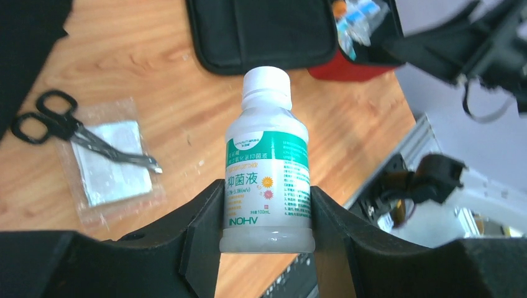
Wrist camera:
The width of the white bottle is 4 cm.
